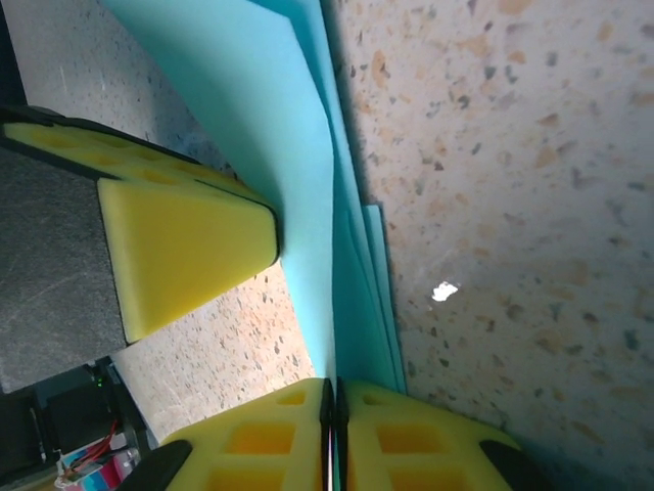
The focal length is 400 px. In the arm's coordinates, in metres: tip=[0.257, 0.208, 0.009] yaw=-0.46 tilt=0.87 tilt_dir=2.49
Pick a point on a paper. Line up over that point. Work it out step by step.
Paper: pixel (307, 184)
Spot straight below the gripper: (353, 387)
Error right in the picture: about -0.012 m
Error up in the picture: about 0.047 m
Picture right, in the arm's axes = (cos(yaw), sin(yaw)) = (cos(-0.46), sin(-0.46)) = (0.896, -0.444)
Picture up, in the arm's axes = (-sin(yaw), cos(yaw)) = (0.444, 0.896)
Move = error right * picture right + error up * picture up = -0.012 * (0.896, -0.444) + 0.047 * (0.444, 0.896) = (0.010, 0.047) m
Target = tip + move = (0.257, 0.208) + (0.010, 0.047) = (0.267, 0.255) m
Distance to move = sqrt(0.010^2 + 0.047^2) = 0.048 m
Already lined up (within 0.02 m)? 0.048 >= 0.02, so no
